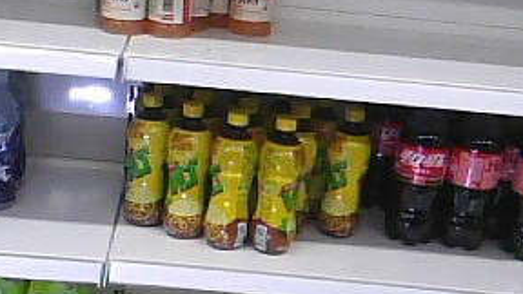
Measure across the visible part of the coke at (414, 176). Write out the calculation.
Physical span ≈ 7.8 cm
Edge pixels: (392, 173), (444, 180)
Span in the image = √((444 - 392)² + (180 - 173)²) = 52 px
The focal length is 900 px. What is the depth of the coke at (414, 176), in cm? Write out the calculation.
Depth = focal length · physical span / span in the image = 900 · 7.8 / 52 = 135.0 cm
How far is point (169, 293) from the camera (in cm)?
167.3
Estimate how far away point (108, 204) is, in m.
1.44
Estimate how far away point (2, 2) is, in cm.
137.5
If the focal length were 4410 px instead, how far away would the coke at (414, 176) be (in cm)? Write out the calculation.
Depth = focal length · physical span / span in the image = 4410 · 7.8 / 52 = 661.5 cm
